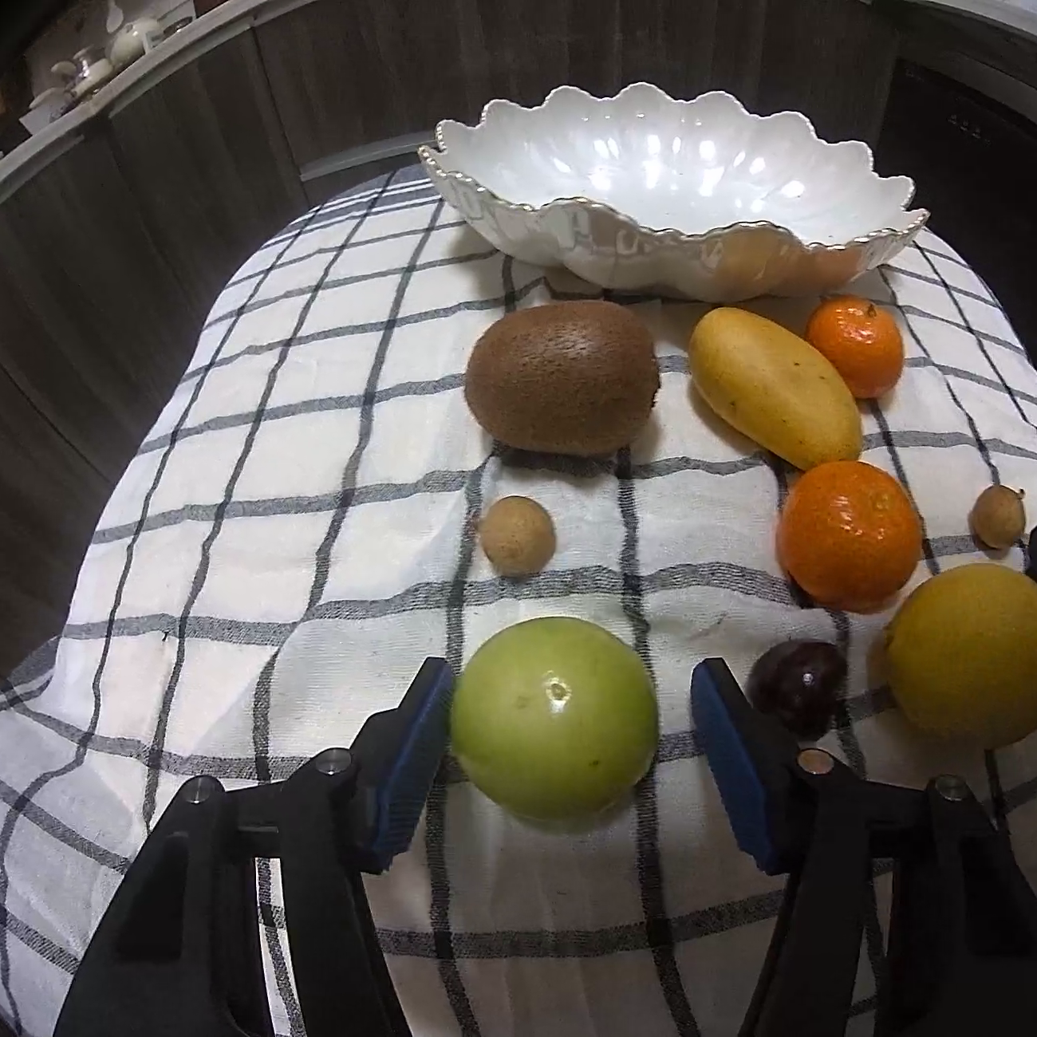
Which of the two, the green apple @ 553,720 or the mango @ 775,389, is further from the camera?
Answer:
The mango is further away.
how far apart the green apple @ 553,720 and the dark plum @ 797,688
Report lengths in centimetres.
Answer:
roughly 6.4 cm
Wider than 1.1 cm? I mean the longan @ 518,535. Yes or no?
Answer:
yes
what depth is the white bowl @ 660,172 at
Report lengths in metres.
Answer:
The white bowl @ 660,172 sits about 0.285 m away.
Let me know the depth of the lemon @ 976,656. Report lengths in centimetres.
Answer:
8.9 cm from the camera.
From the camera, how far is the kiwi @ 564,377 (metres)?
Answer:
Its depth is about 0.137 m.
